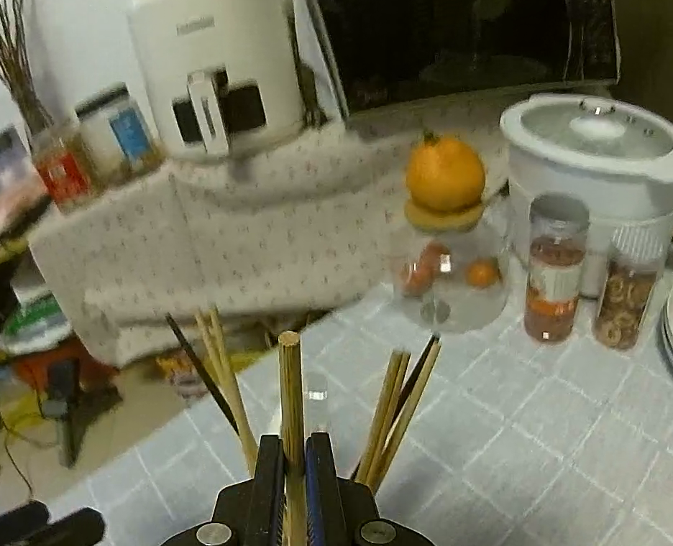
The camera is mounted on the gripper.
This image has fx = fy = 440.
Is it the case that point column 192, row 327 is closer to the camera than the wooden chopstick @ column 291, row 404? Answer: no
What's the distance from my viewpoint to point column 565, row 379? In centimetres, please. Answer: around 38.9 cm
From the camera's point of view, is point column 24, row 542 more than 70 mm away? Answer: yes
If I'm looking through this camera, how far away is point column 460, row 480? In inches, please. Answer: around 13.2 in
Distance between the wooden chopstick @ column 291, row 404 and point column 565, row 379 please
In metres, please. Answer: around 0.367 m
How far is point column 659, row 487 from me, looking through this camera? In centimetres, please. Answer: around 27.3 cm
